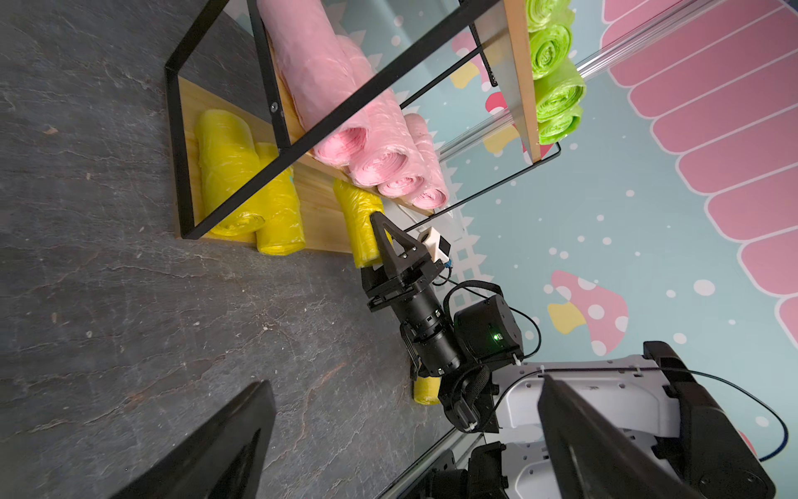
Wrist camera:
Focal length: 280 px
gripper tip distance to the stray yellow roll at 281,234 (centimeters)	28
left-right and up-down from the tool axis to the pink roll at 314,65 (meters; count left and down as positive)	[0.06, -0.10]
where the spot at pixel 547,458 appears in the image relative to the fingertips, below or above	below
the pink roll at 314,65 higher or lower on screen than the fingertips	higher
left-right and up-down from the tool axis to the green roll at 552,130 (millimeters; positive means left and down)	[-177, -50]
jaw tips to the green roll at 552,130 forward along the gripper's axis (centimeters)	28
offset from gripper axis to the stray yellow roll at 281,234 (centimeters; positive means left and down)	[14, 5]
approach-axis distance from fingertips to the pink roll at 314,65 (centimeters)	17
